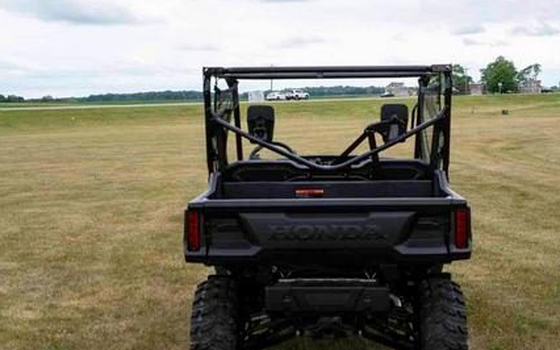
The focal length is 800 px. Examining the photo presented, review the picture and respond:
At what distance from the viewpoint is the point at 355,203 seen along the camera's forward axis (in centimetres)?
470

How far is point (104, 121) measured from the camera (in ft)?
187

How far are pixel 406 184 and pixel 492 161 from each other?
17.5 meters

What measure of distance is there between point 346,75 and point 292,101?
2748 inches

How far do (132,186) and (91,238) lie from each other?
6587 millimetres

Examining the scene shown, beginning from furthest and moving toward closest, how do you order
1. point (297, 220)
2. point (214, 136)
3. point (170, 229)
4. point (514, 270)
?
1. point (170, 229)
2. point (514, 270)
3. point (214, 136)
4. point (297, 220)

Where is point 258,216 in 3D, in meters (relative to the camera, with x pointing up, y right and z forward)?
(-0.25, -0.13, 4.76)

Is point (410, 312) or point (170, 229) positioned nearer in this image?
point (410, 312)

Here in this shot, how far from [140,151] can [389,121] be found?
23.1 meters

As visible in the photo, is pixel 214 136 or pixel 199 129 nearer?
pixel 214 136

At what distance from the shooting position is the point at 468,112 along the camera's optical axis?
205 feet

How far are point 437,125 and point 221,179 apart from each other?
5.40ft

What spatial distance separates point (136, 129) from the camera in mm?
47283

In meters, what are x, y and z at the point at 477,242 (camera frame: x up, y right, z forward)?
(-0.87, 2.54, 10.19)

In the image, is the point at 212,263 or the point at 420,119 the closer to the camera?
the point at 212,263

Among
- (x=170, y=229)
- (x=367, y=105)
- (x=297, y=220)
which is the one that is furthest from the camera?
(x=367, y=105)

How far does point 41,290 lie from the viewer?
323 inches

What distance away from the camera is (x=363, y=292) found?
15.1 feet

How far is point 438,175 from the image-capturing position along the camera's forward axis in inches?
222

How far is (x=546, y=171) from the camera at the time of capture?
19.3 m

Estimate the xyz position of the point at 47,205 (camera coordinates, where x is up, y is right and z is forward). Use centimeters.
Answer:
(-56, -421, 1474)

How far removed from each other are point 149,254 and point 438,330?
18.7 ft

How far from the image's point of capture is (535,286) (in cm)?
783
